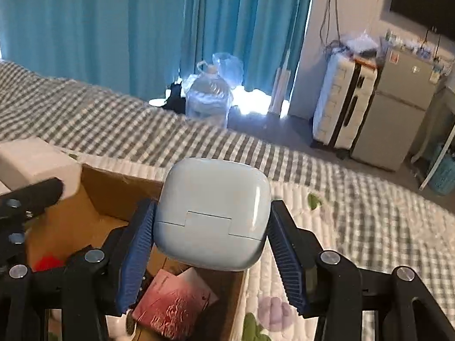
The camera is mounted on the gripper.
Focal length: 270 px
the pale blue rounded case/the red packet farther from lens	The red packet
the pale blue rounded case width estimate	4.5 centimetres
deeper object, the floral quilt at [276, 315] vs the suitcase	The suitcase
foreground pick, the grey checked bedspread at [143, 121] vs the small fridge	The grey checked bedspread
